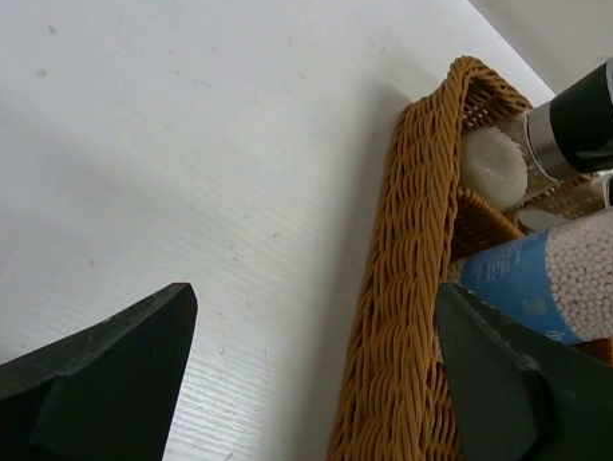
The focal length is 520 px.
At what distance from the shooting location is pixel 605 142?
0.27 meters

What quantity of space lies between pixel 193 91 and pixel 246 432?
17.2cm

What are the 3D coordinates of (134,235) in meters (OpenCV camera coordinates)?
(-0.075, 0.002, 0.231)

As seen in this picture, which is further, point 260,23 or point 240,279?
point 260,23

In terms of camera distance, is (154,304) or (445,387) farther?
(445,387)

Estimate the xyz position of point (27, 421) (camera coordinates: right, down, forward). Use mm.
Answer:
(-37, 26, 71)

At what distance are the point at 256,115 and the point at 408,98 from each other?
0.15m

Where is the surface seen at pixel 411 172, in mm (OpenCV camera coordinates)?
(65, -36, 319)

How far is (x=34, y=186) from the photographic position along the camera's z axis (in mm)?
213

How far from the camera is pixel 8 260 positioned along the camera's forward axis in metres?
0.20

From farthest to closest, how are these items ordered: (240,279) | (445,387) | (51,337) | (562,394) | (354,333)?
1. (445,387)
2. (354,333)
3. (240,279)
4. (51,337)
5. (562,394)

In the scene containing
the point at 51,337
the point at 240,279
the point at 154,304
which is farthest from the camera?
the point at 240,279

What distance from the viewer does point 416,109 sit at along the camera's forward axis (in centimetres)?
36.1

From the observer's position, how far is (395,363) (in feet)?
0.79

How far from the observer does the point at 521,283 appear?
249mm

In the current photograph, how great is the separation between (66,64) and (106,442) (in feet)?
0.65

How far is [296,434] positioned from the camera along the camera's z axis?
0.808 ft

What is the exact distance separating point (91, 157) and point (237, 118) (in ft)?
0.28

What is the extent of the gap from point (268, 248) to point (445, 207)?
3.74 inches

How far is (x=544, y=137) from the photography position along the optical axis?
30.1 cm

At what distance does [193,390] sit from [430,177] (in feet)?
0.55

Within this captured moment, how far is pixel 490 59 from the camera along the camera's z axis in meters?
0.52
